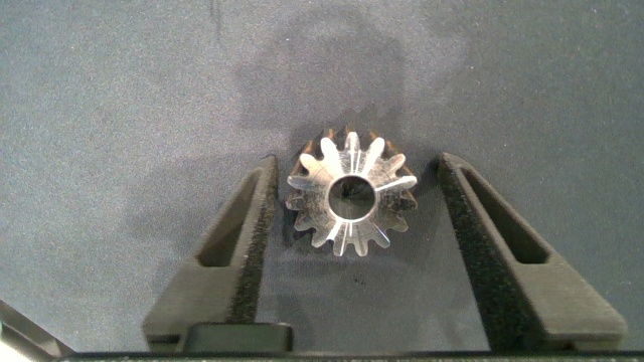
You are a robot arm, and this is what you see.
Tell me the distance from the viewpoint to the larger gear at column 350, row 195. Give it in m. 0.106 m
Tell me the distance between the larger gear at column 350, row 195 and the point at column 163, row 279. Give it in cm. 9.7 cm
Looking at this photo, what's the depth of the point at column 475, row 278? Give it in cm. 9.1 cm
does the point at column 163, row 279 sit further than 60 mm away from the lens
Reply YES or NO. YES
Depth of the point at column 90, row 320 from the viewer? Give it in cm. 15.1 cm
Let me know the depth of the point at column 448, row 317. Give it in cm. 14.4 cm
